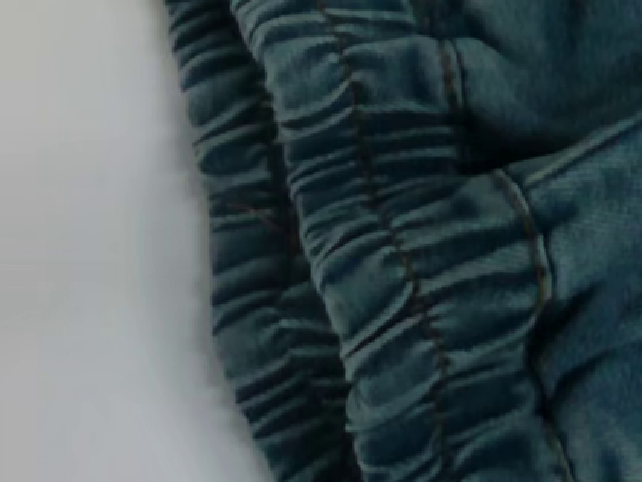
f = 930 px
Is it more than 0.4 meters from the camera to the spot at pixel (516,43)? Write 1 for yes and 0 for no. 0
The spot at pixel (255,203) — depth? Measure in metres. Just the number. 0.208
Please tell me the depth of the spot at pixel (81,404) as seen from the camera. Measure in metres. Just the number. 0.207
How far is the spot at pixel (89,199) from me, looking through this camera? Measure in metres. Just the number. 0.215
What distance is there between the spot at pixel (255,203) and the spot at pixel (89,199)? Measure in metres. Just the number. 0.039
